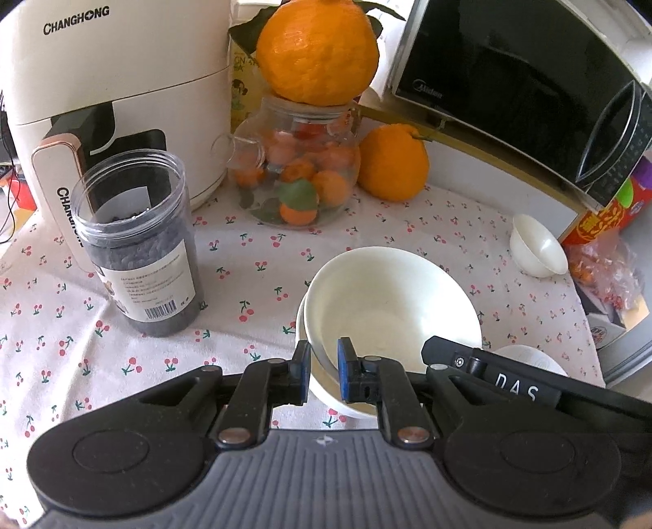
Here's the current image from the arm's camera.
I need the actual distance from the cherry-print tablecloth near column 253, row 260 to the point at column 86, row 233, not the on-screen one. A rough figure will do.
I'd say 16 cm.
What is the depth value of the point at column 210, row 31? A rough figure will do.
16 cm, roughly.
